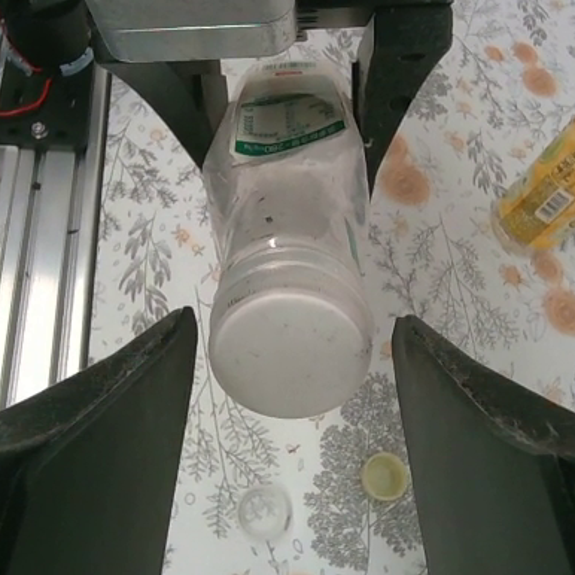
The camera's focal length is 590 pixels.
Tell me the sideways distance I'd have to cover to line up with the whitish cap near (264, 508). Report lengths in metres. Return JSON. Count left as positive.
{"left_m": 0.021}
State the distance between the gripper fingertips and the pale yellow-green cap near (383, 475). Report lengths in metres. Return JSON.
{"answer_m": 0.289}
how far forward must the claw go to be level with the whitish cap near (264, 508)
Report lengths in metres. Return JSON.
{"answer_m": 0.034}
